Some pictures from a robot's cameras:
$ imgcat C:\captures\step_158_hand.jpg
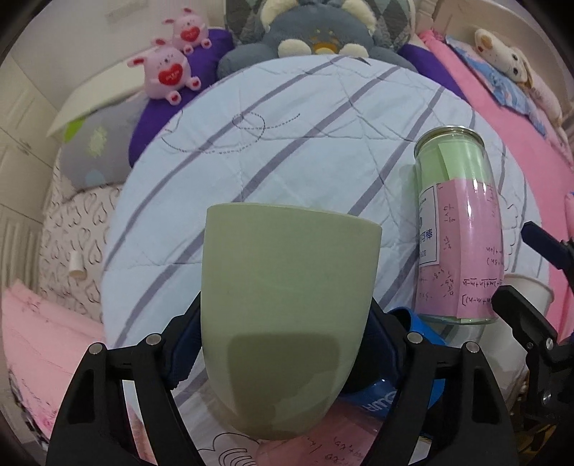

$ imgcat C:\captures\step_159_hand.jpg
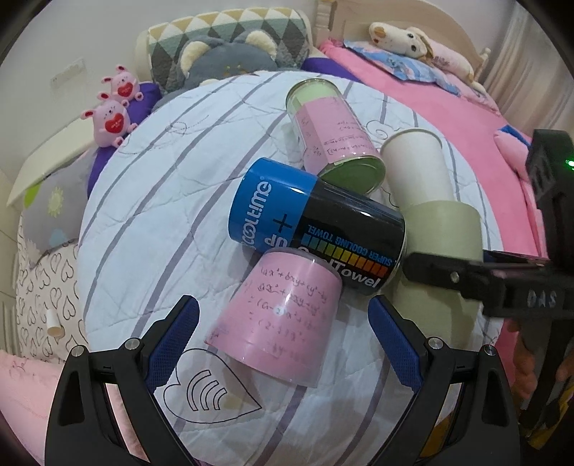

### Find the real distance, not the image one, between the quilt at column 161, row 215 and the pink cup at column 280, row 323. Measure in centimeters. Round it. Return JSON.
{"answer_cm": 15}

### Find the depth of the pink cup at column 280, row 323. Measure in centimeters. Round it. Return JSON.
{"answer_cm": 10}

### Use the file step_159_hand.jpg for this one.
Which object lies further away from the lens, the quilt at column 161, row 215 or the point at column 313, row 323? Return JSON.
{"answer": "quilt at column 161, row 215"}

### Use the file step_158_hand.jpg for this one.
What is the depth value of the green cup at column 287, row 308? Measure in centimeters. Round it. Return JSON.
{"answer_cm": 7}

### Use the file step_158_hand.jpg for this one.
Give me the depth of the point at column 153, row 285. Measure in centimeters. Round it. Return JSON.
{"answer_cm": 14}

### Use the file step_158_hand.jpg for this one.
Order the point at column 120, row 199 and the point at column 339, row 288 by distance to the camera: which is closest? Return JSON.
{"answer": "point at column 339, row 288"}

